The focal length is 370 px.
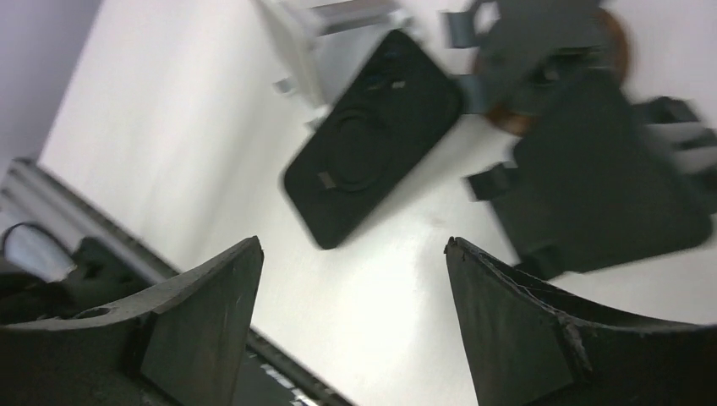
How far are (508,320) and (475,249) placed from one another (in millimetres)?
38

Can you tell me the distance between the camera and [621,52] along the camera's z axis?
215 millimetres

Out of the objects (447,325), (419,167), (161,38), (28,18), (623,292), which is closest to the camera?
(623,292)

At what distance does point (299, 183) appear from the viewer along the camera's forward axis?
0.912 ft

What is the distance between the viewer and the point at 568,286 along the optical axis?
0.701 ft

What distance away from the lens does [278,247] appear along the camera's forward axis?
300 millimetres

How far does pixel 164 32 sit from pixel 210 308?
1.328 feet

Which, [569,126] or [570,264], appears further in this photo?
[570,264]

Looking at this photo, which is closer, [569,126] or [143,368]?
[143,368]

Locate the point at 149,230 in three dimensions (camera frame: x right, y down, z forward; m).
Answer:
(-0.208, 0.026, 0.365)

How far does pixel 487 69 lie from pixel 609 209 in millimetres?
100

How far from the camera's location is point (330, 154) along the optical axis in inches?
10.07

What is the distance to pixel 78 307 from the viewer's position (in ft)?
0.958

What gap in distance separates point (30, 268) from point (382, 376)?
1.399ft

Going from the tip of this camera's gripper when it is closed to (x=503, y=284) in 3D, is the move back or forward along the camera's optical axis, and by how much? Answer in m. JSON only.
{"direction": "back", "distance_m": 0.056}

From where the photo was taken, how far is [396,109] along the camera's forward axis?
22.0 centimetres

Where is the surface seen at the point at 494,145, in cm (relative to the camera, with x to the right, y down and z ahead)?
(9.1, -3.9, 24.2)

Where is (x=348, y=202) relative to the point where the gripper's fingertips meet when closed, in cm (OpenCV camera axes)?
(-0.4, -1.8, 10.1)

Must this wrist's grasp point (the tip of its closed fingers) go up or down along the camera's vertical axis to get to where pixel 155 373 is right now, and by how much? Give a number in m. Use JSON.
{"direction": "down", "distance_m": 0.017}

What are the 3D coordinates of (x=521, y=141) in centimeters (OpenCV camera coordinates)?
(7.7, -2.9, 17.1)

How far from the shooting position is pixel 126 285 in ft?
1.130

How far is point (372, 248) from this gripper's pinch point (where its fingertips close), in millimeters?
119

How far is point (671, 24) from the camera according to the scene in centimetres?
21.1

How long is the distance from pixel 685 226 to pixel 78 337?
0.526ft

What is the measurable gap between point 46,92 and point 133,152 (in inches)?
8.56

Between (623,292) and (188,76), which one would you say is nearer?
(623,292)

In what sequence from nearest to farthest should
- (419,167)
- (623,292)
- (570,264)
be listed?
(570,264) < (623,292) < (419,167)
